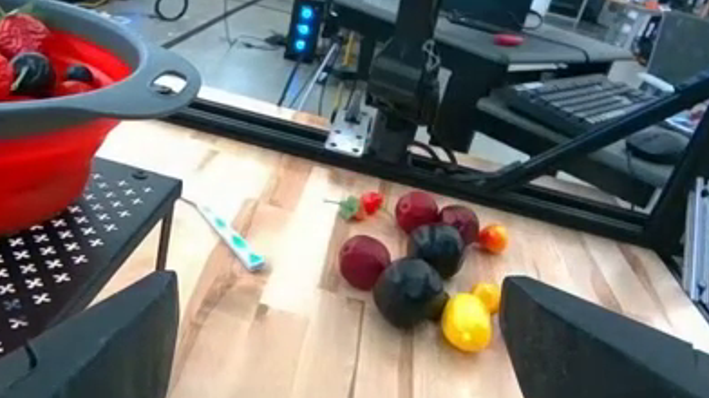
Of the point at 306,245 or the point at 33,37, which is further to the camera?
the point at 306,245

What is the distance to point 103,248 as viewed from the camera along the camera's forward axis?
252mm

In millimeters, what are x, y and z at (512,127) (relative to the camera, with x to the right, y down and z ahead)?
(211, -97, 819)

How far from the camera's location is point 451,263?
52.8cm

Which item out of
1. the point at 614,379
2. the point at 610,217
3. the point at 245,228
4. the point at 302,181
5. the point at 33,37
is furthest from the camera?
the point at 610,217

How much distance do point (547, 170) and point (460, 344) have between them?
32.2 centimetres

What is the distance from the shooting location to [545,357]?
0.313ft

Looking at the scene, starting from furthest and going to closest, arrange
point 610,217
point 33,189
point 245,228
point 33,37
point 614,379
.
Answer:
1. point 610,217
2. point 245,228
3. point 33,37
4. point 33,189
5. point 614,379

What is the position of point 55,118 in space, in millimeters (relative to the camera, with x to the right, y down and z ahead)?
(-104, -28, 193)

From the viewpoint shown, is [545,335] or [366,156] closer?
[545,335]

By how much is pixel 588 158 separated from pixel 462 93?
0.616 ft

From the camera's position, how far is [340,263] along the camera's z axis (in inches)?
19.62

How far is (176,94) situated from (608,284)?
514 millimetres

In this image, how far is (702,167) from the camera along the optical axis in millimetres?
687

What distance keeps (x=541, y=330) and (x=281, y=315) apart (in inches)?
12.96

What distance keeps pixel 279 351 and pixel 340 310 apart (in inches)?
2.66

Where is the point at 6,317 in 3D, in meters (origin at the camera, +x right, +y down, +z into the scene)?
(-0.130, 0.045, 0.206)

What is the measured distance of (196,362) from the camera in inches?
14.25

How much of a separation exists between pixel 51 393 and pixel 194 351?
32.6 cm

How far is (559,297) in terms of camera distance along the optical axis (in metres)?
0.098

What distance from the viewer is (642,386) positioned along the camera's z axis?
0.075 meters

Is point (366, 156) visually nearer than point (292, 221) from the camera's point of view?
No

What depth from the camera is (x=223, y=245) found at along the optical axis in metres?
0.465
